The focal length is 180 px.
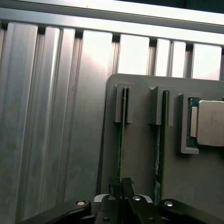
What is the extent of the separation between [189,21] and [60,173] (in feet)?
0.70

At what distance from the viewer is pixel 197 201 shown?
18.2 centimetres

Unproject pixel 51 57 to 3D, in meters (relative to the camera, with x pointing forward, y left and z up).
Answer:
(0.193, 0.064, 0.057)

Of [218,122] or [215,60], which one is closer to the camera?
[218,122]

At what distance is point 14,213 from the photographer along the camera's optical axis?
0.18 metres

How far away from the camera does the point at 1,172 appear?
0.608ft

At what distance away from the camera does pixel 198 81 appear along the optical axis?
19.0cm

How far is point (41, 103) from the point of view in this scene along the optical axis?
191mm

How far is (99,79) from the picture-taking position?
0.633ft

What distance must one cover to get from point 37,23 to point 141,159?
0.18 metres

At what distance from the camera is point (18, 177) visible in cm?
18.6

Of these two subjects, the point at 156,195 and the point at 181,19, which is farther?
the point at 181,19

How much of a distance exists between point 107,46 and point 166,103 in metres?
0.09

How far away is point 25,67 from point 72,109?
67mm

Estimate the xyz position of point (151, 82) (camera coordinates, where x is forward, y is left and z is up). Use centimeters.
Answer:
(18.9, -4.1, 3.0)

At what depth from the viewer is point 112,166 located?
0.18 m

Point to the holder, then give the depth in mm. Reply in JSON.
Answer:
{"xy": [204, 187], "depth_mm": 183}

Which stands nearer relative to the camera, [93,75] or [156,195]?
[156,195]
